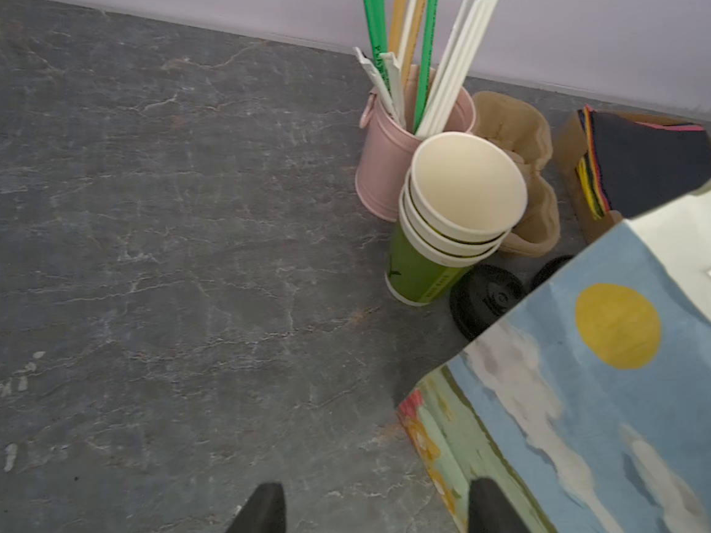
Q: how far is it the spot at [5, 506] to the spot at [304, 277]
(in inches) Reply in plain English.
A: The distance separating the spot at [5, 506] and the spot at [304, 277] is roughly 10 inches.
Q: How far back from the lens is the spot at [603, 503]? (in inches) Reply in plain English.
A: The distance between the lens and the spot at [603, 503] is 7 inches.
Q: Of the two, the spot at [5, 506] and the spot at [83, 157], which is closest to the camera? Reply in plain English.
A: Out of the spot at [5, 506] and the spot at [83, 157], closest to the camera is the spot at [5, 506].
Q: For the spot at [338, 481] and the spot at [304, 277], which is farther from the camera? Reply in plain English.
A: Of the spot at [338, 481] and the spot at [304, 277], the one farther from the camera is the spot at [304, 277].
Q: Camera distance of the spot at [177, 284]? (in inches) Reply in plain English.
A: In this image, the depth of the spot at [177, 284] is roughly 15 inches.
